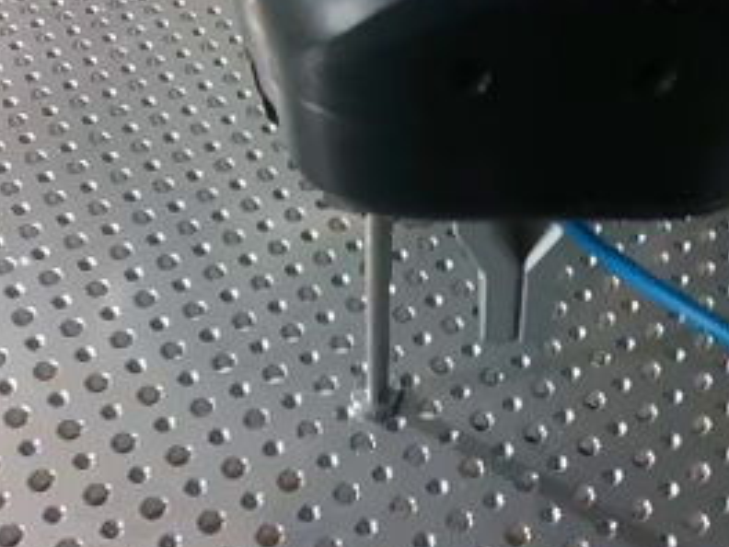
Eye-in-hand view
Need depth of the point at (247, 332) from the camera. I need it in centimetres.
Depth: 33.4 cm.
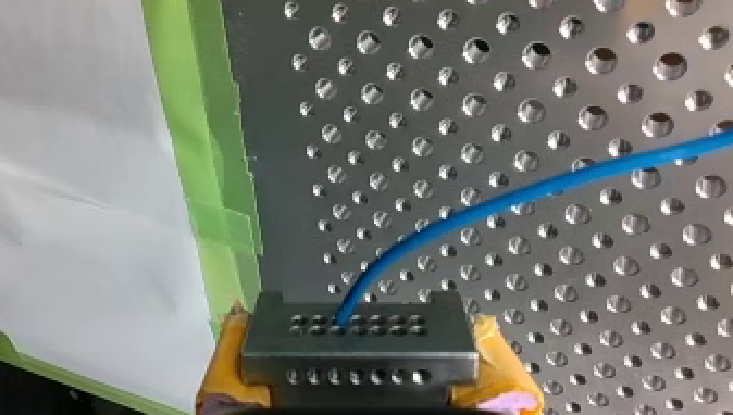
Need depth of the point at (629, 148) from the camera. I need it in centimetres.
Depth: 22.8 cm.
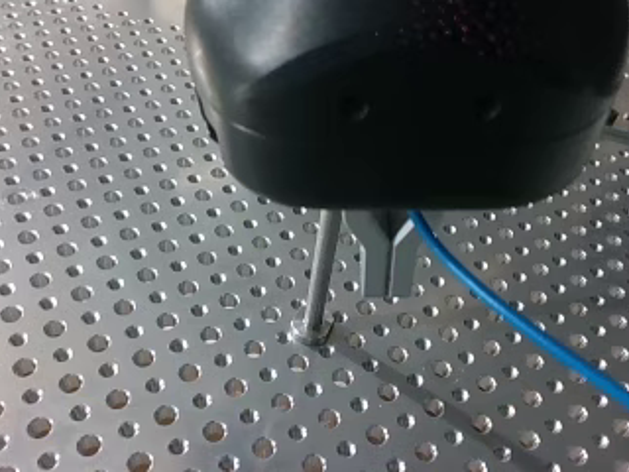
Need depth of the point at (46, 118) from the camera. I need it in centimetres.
Depth: 34.9 cm.
